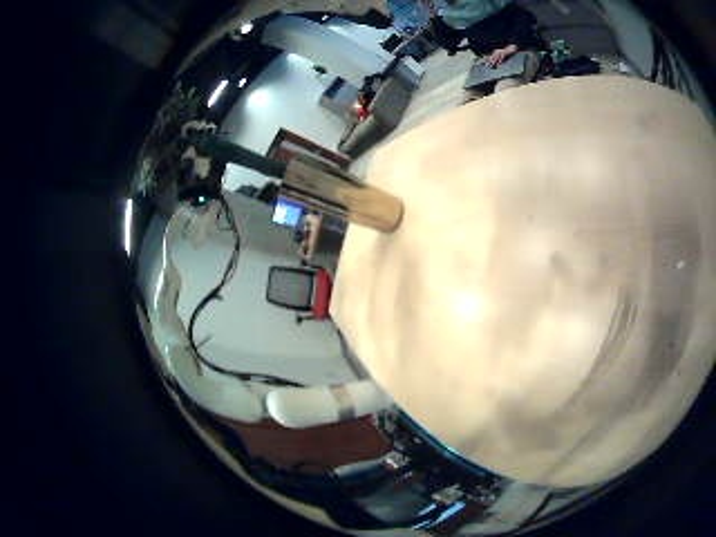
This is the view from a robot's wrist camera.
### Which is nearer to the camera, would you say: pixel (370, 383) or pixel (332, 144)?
The nearer one is pixel (370, 383).

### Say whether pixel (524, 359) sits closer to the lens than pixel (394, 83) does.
Yes.

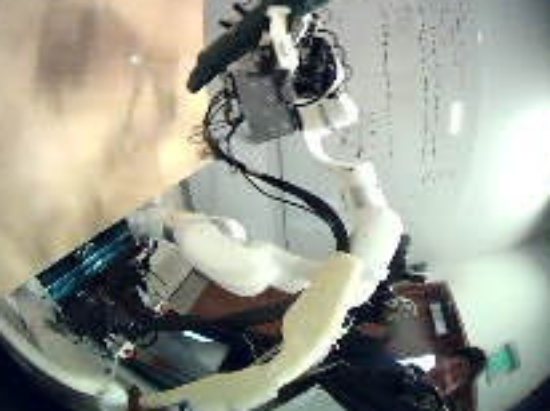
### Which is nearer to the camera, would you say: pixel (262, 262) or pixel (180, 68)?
The nearer one is pixel (262, 262).

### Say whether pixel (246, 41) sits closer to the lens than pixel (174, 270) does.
Yes.

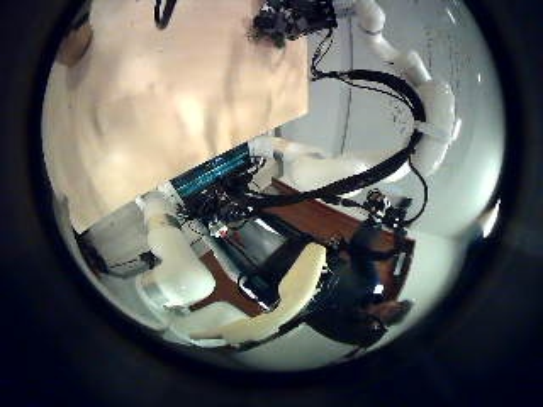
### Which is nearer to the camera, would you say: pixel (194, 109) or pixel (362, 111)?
The nearer one is pixel (194, 109).

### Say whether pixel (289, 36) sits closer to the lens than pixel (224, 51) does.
No.

